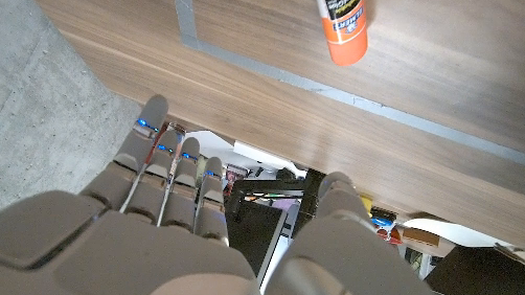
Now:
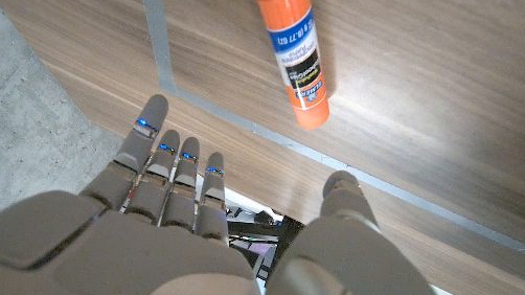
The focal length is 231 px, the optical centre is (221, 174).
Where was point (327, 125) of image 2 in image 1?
[363, 61]
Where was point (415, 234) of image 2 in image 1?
[451, 174]
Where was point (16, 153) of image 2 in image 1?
[49, 127]
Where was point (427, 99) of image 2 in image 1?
[483, 14]
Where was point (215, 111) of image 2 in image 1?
[240, 62]
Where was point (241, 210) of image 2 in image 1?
[262, 169]
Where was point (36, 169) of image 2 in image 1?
[67, 143]
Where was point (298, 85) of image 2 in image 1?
[336, 15]
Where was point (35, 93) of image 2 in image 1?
[57, 66]
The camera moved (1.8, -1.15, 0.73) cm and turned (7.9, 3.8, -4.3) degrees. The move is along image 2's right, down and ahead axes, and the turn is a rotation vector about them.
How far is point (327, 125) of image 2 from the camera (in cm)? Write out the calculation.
Same point in image 1: (363, 61)
Lens distortion: small, but non-square pixels can throw off triangulation
Estimated depth ≈ 22.0 cm
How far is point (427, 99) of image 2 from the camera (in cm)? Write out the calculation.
Same point in image 1: (483, 14)
Lens distortion: small, but non-square pixels can throw off triangulation
Estimated depth ≈ 15.9 cm
